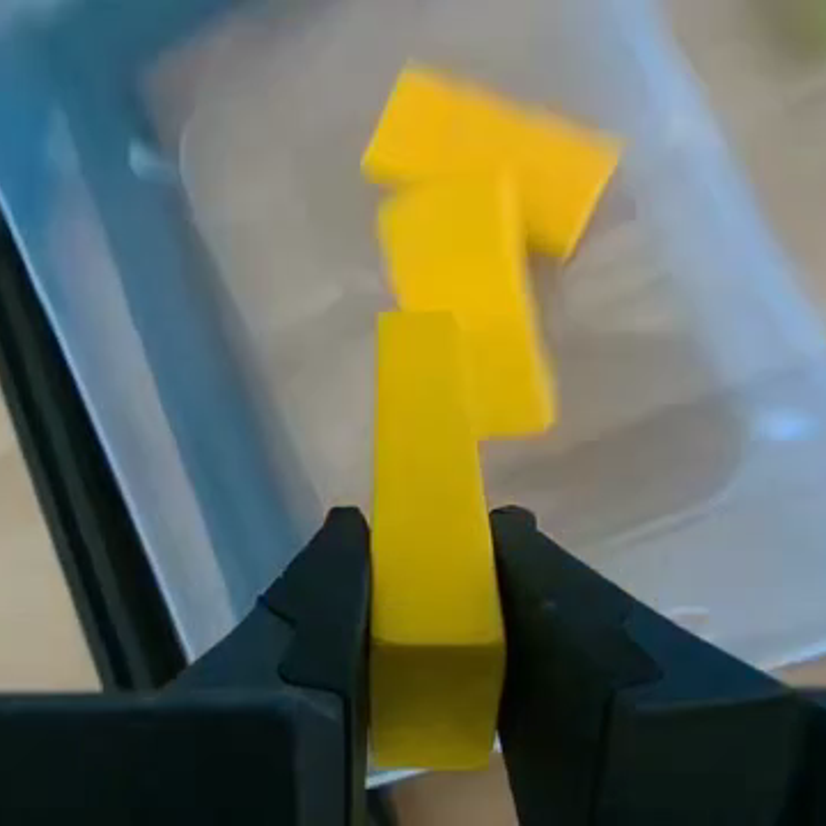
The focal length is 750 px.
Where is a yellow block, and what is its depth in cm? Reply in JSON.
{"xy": [457, 129], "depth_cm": 19.0}
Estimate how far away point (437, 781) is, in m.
0.219
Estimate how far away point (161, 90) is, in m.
0.230
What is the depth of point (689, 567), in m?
0.196
